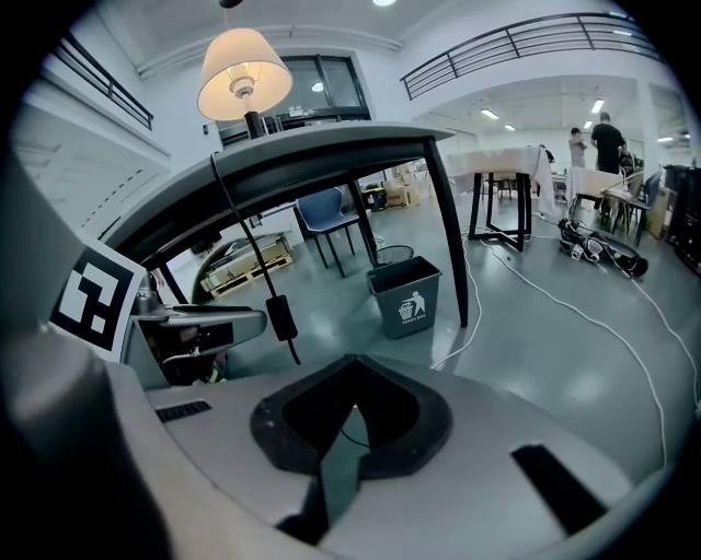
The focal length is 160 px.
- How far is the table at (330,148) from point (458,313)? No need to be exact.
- Approx. 83 cm.
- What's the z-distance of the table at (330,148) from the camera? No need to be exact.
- Approx. 27 cm.
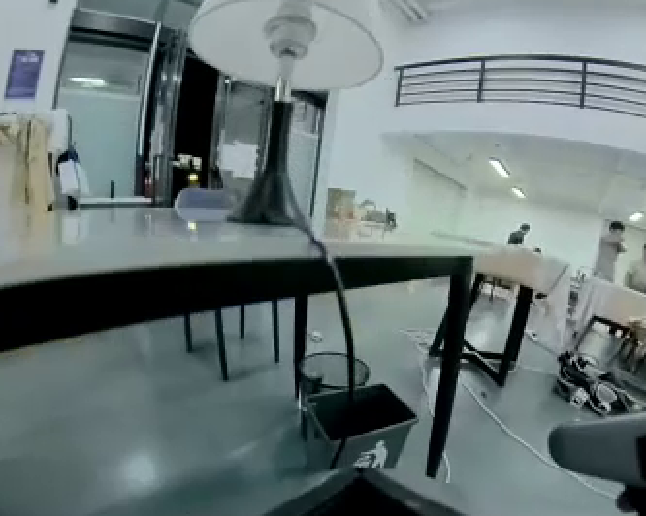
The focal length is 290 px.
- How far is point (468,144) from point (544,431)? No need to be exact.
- Approx. 496 cm.
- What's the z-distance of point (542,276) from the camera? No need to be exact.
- Approx. 113 cm.
